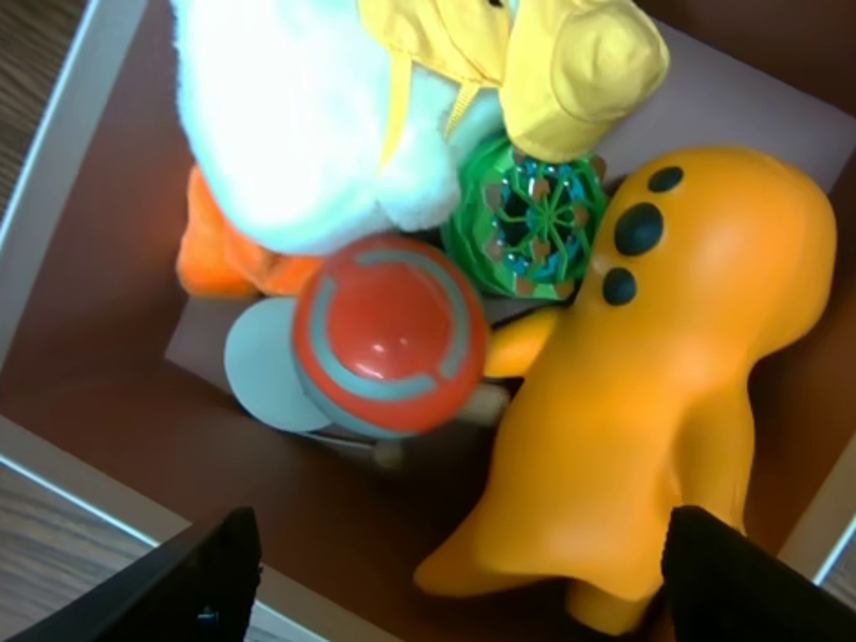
What are the camera-frame x, y, z coordinates of the painted eye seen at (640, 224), in centimeters? The axes are x right, y down, z forward. [4.7, -2.5, 14.7]
How many centimeters is the red ball from the camera along each axis? The axes are x right, y down, z forward; give signed x, y, z. [-1.6, -0.2, 15.2]
